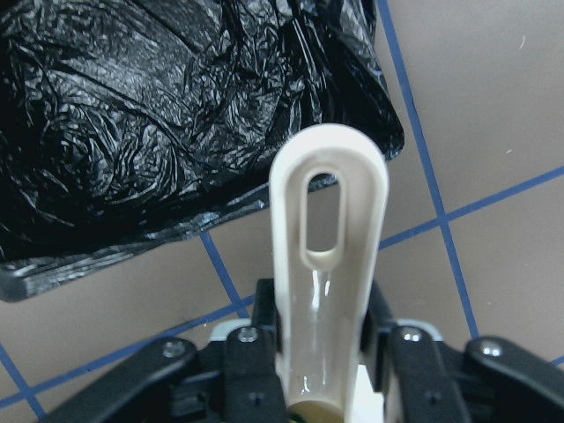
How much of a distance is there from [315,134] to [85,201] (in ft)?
1.12

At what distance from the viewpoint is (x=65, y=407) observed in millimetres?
82

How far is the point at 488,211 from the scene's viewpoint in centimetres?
45.0

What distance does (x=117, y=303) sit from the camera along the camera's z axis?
0.40 metres

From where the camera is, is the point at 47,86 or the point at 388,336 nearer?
the point at 388,336

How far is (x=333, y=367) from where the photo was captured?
0.514 ft

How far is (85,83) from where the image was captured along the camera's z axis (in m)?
0.37

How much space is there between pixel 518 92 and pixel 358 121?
18.7 centimetres

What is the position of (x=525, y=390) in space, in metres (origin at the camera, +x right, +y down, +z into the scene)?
(0.055, 0.041, 0.093)

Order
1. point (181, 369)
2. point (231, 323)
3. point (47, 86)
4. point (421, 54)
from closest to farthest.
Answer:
point (181, 369) < point (231, 323) < point (47, 86) < point (421, 54)

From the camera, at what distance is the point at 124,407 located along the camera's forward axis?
84mm

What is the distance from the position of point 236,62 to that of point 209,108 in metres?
0.05

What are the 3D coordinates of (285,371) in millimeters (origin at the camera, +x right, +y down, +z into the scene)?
(0, 59, 150)

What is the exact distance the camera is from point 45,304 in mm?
388

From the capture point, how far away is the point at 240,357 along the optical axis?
98 mm

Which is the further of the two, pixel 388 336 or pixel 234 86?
pixel 234 86

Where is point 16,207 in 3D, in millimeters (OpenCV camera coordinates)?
(-251, -3, 378)

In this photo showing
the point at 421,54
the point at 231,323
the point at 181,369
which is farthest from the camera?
the point at 421,54

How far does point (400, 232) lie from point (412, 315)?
0.10 metres

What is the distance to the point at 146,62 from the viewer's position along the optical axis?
373 millimetres

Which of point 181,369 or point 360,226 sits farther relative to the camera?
point 360,226

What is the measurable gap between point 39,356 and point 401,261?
1.248ft

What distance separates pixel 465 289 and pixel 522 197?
12.0 centimetres
